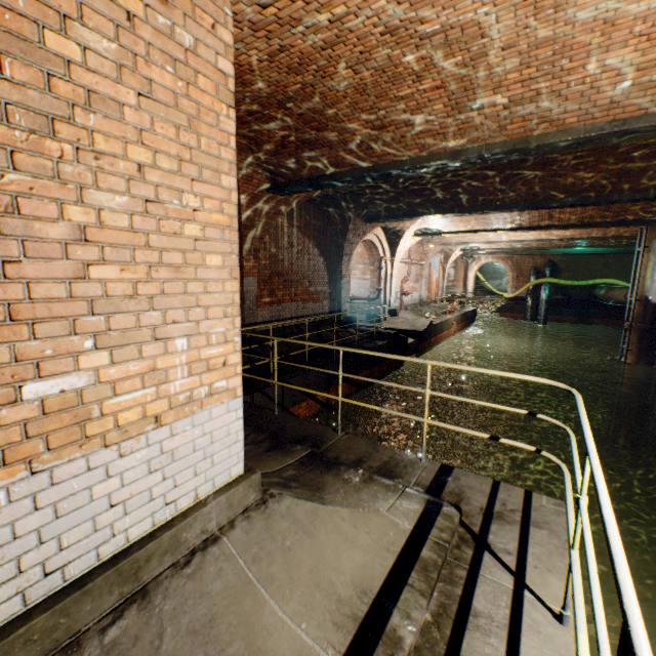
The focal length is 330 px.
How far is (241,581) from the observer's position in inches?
85.2

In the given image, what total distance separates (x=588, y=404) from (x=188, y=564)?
24542mm

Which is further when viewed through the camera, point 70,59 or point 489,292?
point 489,292

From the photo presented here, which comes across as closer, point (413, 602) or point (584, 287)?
point (413, 602)

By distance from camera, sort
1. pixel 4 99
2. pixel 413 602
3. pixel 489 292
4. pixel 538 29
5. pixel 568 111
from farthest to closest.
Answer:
1. pixel 489 292
2. pixel 568 111
3. pixel 538 29
4. pixel 413 602
5. pixel 4 99

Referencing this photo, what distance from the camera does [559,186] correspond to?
8.12 meters

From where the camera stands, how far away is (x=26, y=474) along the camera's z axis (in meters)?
1.53

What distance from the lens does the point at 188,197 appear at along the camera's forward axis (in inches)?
81.4

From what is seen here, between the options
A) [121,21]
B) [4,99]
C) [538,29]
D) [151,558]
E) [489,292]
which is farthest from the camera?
[489,292]

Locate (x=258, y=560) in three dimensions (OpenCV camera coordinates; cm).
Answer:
(-49, 164, 232)

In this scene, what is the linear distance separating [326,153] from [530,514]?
6209 millimetres

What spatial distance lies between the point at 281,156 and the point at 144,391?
585cm

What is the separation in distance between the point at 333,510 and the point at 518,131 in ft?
18.5

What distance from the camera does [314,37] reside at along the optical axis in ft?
11.0

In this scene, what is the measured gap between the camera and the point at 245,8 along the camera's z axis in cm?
283

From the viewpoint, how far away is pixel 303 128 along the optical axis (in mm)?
5441

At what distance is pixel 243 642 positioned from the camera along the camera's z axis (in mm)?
1896

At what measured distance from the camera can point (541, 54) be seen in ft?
11.7

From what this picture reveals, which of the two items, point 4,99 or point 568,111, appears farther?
point 568,111

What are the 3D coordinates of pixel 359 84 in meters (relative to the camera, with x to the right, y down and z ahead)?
(0.40, -3.15, 4.25)

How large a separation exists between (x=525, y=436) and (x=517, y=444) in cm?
1547

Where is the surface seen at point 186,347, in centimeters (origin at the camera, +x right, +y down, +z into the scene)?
(-93, 13, 216)

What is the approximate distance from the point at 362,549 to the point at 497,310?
31645 mm
